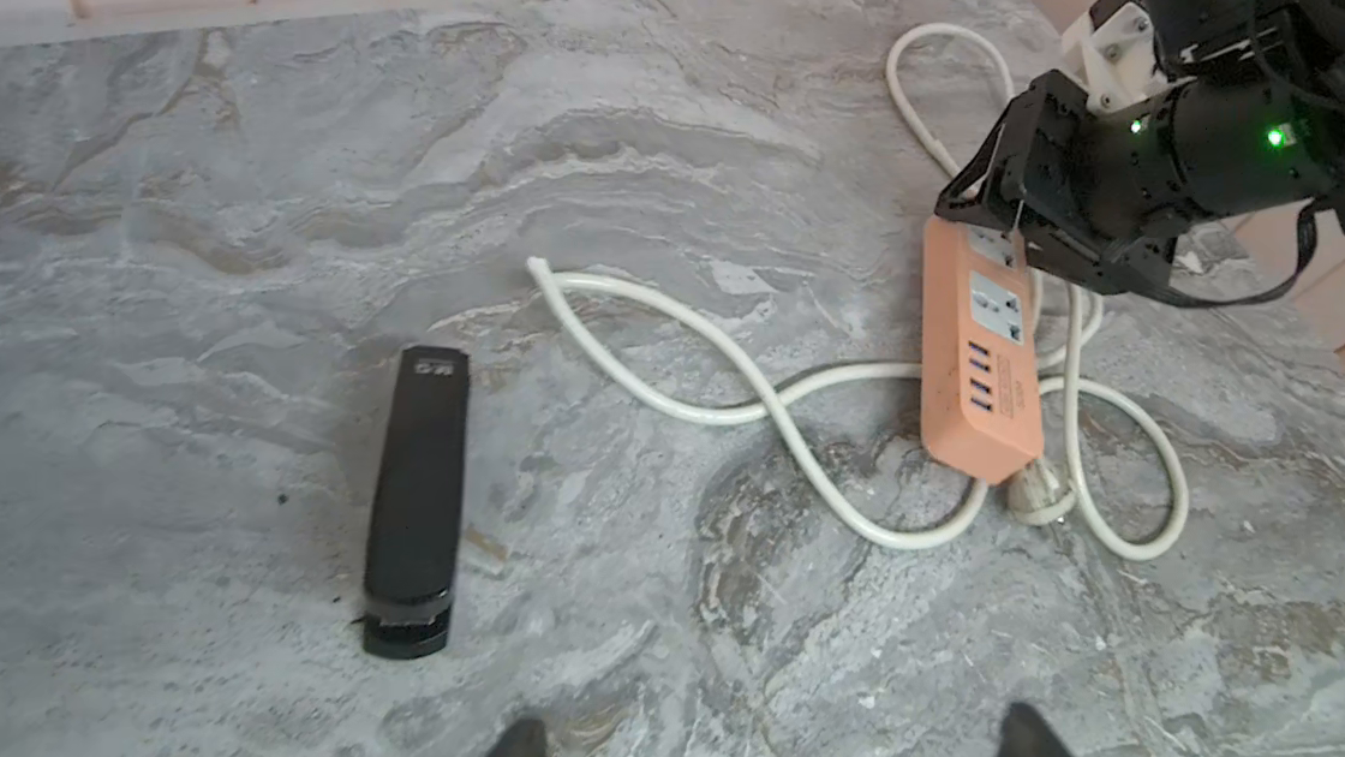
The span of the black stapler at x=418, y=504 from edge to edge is 2.9 centimeters.
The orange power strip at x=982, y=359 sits 38.7 centimeters from the camera.
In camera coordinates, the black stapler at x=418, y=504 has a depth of 27.6 centimeters.
